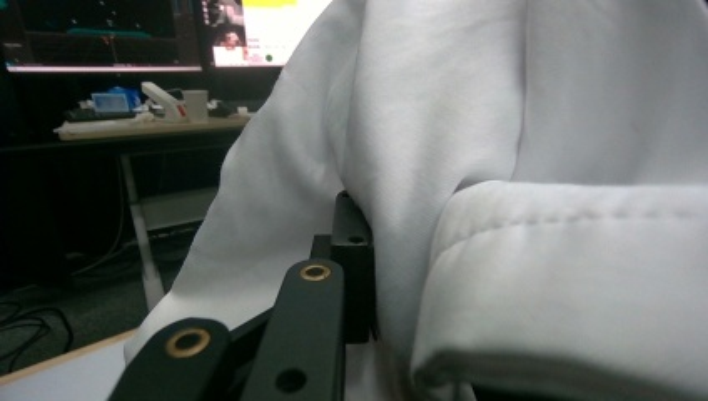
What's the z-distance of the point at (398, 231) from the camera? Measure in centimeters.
Somewhere near 8.7 cm.

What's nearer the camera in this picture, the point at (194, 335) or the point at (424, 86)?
The point at (194, 335) is nearer the lens.

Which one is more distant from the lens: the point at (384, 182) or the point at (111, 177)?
That would be the point at (111, 177).

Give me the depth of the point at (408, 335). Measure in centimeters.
Roughly 8.5 cm from the viewpoint.

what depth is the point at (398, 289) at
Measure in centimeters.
8.6 cm.

